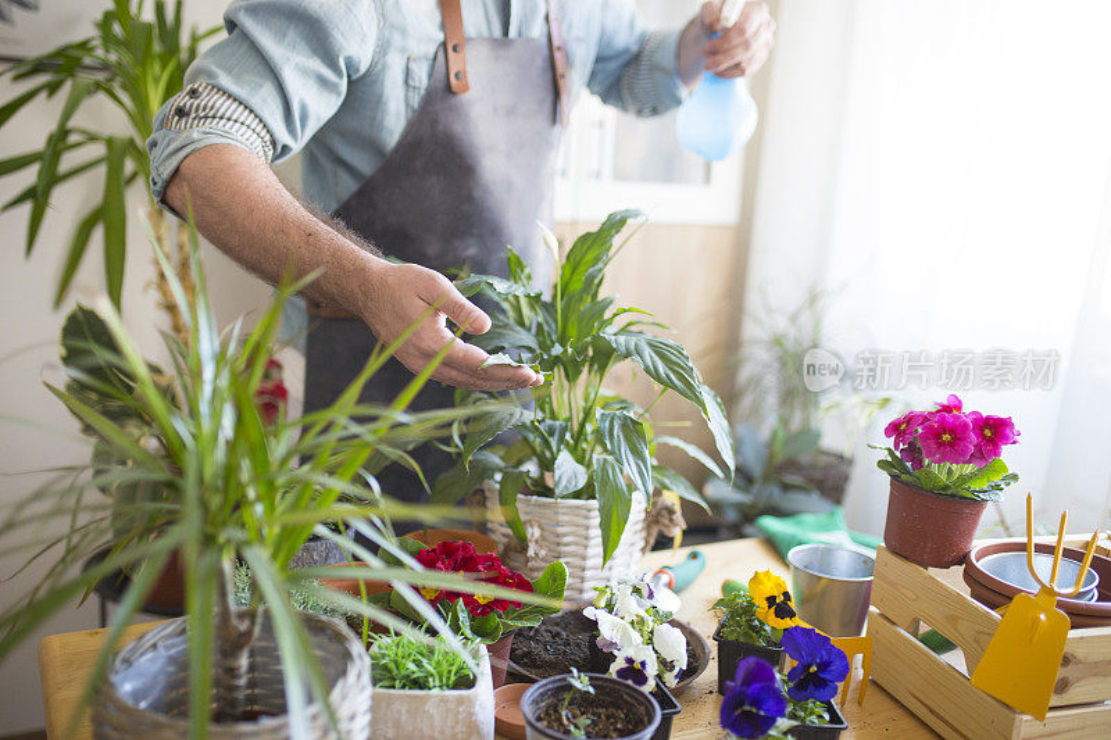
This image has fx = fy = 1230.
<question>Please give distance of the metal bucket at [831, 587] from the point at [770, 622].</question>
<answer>About 0.5 feet apart.</answer>
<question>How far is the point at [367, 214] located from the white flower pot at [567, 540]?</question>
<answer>roughly 1.7 feet</answer>
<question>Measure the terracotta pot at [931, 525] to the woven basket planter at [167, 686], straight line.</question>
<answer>roughly 2.4 feet</answer>
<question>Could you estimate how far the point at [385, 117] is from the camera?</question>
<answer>Its depth is about 4.9 feet.</answer>
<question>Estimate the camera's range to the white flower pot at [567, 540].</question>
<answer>That's 4.2 feet.</answer>
